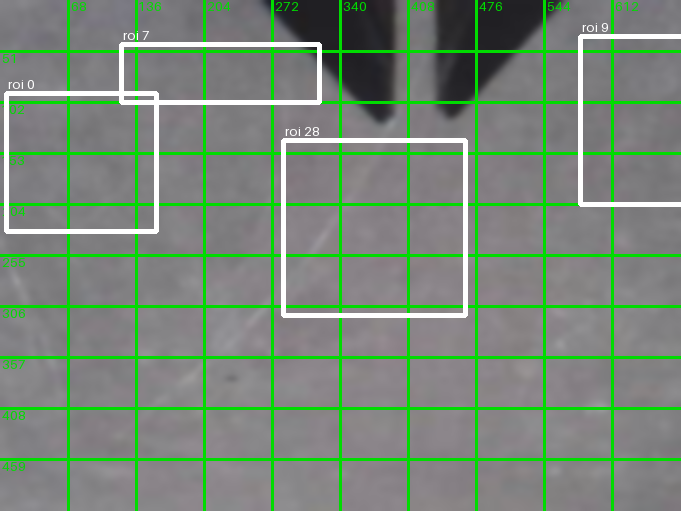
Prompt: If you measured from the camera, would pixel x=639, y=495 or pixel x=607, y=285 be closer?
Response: pixel x=607, y=285

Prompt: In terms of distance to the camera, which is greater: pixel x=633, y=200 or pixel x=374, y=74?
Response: pixel x=633, y=200

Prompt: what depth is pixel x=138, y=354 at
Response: about 46.1 cm

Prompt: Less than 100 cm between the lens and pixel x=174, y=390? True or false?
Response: true

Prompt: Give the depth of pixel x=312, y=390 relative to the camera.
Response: about 46.9 cm

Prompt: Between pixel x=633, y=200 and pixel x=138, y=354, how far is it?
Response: about 25.9 cm

